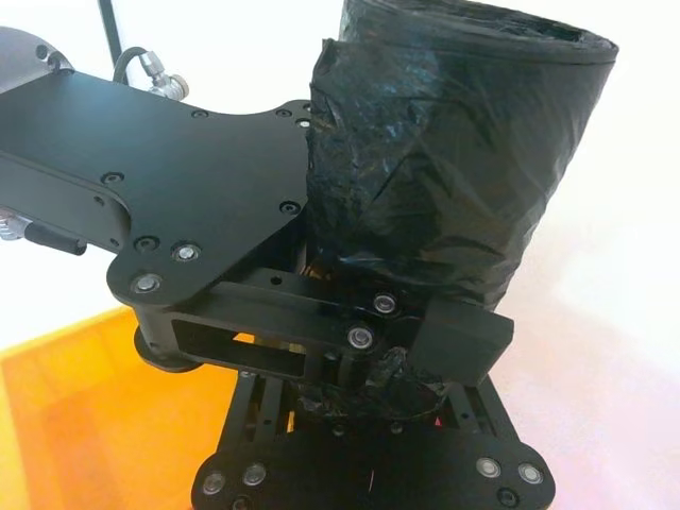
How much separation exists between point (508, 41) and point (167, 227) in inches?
3.21

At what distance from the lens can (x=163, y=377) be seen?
37.0 cm

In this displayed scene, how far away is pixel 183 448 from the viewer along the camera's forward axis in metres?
0.325

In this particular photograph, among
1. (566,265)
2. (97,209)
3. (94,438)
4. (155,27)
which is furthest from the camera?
(155,27)

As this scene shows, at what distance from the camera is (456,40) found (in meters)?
0.066

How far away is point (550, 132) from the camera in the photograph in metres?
0.076

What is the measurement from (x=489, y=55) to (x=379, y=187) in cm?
3.0

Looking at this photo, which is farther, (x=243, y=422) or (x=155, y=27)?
(x=155, y=27)

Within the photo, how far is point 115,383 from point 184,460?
0.100 metres

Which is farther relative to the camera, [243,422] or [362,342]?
[243,422]

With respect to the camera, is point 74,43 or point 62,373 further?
point 74,43

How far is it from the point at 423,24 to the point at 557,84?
0.082 feet

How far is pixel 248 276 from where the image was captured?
99mm

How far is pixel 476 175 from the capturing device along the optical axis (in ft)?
0.258

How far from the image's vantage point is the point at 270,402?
0.426 feet

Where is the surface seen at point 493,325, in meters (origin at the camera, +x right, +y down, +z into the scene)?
(0.034, 0.016, 0.094)

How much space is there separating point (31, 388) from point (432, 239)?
0.365 m

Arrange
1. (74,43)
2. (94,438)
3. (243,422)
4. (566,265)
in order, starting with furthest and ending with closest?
(74,43), (94,438), (566,265), (243,422)

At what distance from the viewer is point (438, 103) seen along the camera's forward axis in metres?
0.071

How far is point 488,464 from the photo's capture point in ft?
0.329

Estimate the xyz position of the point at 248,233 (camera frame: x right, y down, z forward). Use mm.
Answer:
(-23, -5, 102)

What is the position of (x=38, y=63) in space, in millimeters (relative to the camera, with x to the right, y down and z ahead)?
(-92, -58, 125)

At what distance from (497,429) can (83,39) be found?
75.6cm
